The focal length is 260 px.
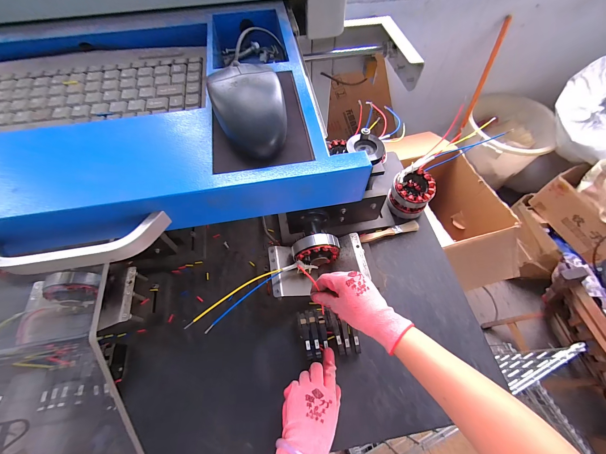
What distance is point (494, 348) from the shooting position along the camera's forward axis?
911mm

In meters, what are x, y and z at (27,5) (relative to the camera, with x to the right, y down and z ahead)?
(-0.325, -0.261, 0.301)

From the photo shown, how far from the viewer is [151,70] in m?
0.297

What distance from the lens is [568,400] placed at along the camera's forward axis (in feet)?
3.500

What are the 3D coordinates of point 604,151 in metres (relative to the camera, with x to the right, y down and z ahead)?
(1.063, -0.266, 0.903)

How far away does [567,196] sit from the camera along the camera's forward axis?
1020 millimetres

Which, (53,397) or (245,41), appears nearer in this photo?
(245,41)

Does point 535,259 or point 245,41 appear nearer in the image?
point 245,41

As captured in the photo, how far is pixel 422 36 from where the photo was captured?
1.058 meters

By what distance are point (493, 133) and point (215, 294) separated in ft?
5.537

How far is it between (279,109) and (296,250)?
29.4 cm

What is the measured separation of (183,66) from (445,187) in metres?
1.198

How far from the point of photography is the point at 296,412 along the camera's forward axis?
35.5 centimetres

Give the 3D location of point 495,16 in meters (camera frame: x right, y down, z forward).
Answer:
(0.766, -0.837, 1.020)

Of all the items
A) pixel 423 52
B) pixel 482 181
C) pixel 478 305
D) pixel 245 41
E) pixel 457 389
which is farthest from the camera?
pixel 478 305

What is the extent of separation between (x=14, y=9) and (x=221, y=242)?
43.1 cm

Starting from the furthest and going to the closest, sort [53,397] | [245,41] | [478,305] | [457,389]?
1. [478,305]
2. [53,397]
3. [245,41]
4. [457,389]

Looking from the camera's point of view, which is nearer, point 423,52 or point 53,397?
point 53,397

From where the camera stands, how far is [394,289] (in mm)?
523

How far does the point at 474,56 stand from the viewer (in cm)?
115.1

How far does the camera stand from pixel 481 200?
1033mm

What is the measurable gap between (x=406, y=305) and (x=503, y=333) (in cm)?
99.3

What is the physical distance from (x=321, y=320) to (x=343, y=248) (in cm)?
14.3
